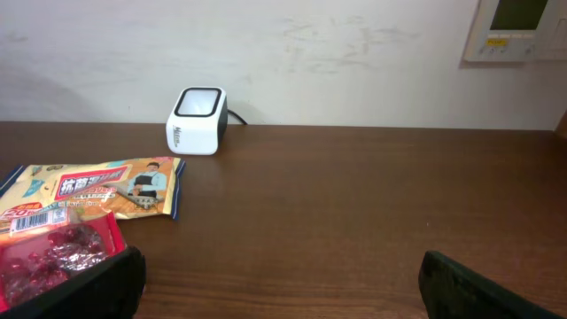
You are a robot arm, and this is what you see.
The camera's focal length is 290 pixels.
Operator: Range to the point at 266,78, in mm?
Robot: Roughly 586 mm from the viewpoint.
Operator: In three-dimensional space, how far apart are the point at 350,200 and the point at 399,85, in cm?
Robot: approx 31.3 cm
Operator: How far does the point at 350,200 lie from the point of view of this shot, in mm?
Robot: The point at 350,200 sits about 401 mm away.
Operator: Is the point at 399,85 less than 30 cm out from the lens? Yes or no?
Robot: No.
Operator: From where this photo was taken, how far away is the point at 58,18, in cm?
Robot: Estimated at 54.1 cm.
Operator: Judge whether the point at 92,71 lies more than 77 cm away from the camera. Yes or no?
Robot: No.
